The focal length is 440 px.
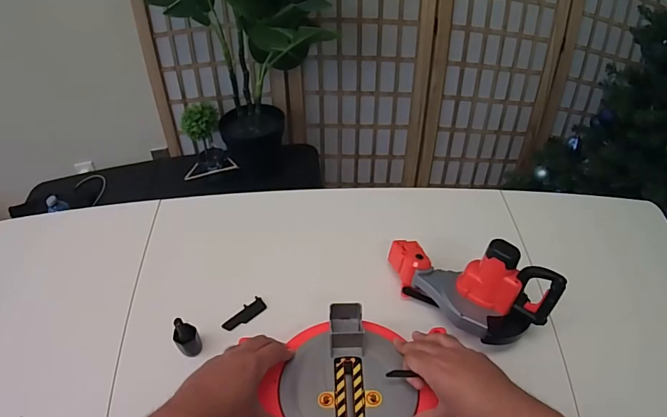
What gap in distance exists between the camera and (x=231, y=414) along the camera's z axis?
0.343 meters

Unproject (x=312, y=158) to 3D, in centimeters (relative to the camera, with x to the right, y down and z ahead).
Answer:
(-6.2, -14.9, 130.4)

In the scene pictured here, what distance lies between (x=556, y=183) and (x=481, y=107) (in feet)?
1.106

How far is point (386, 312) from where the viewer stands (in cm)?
54.1

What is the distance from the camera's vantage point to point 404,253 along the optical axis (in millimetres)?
574

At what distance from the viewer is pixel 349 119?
133.2 cm

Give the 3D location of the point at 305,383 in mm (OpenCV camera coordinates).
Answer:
(-30, 187, 443)

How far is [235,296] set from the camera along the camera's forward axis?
571mm

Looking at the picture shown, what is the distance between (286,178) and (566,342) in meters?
0.923

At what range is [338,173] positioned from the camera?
1445 mm

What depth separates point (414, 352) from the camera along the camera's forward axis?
430mm

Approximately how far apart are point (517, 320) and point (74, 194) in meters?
1.262

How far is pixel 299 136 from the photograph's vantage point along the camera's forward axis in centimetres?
137.6

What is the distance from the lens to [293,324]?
542mm

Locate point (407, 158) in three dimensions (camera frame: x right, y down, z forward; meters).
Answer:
(0.243, -0.169, 1.436)

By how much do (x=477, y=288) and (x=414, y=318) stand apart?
0.090 meters
